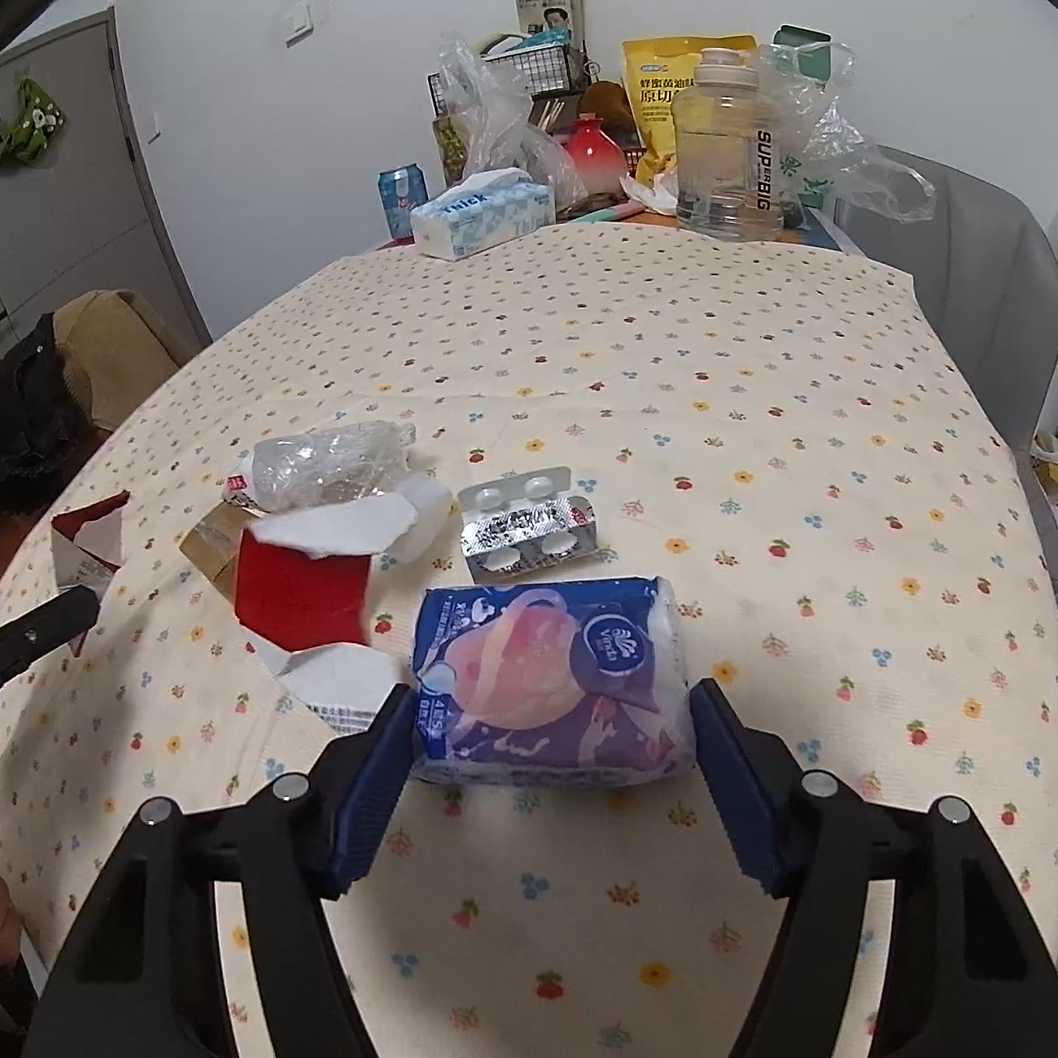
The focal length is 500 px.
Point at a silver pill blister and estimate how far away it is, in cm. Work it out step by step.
Position in the image: (529, 526)
Endpoints: (461, 539), (591, 505)
Apparent size = sqrt((591 - 461)^2 + (539 - 505)^2) = 134 px
True size ≈ 4.2 cm
Depth = focal length * true size / apparent size = 500 * 4.2 / 134 = 15.7 cm
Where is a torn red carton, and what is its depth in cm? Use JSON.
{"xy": [305, 583], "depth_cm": 15.0}
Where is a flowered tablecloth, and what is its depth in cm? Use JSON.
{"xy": [797, 424], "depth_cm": 20.9}
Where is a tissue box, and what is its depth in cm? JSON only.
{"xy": [484, 214], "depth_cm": 42.1}
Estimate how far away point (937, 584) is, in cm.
14.5
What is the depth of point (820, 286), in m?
0.329
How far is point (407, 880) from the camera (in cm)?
11.0
